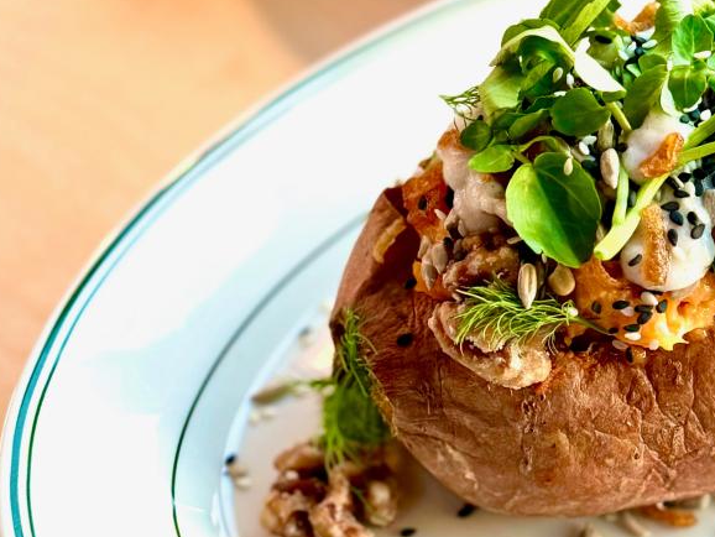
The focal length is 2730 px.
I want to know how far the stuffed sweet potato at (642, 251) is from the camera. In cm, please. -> Around 48.6 cm.
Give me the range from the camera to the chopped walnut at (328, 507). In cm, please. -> I'd say 52.2 cm.
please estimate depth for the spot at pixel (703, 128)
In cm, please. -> Roughly 48.9 cm.
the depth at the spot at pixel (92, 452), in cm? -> About 52.4 cm.
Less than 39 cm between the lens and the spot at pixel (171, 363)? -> No
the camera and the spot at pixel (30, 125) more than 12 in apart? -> Yes
